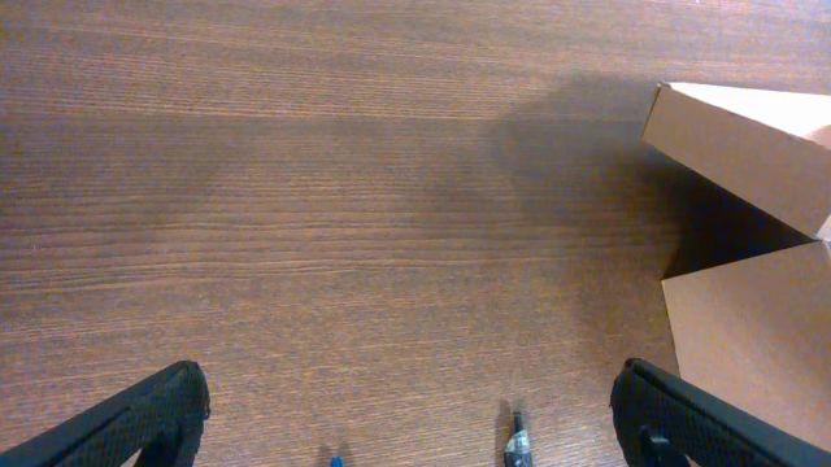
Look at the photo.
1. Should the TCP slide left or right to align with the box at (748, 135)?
Right.
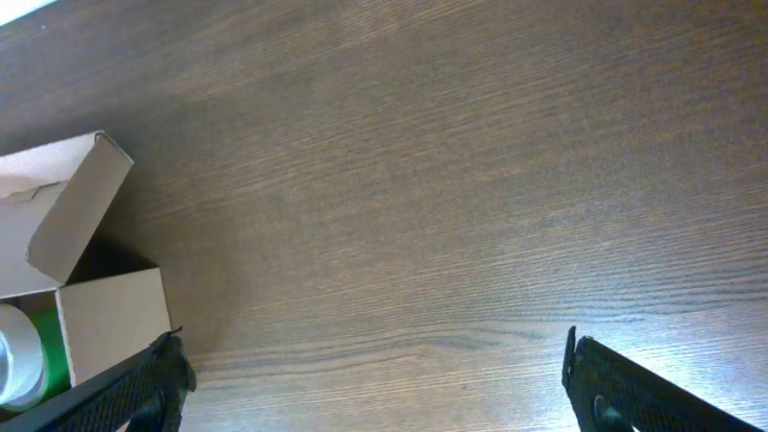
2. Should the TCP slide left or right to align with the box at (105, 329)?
Left.
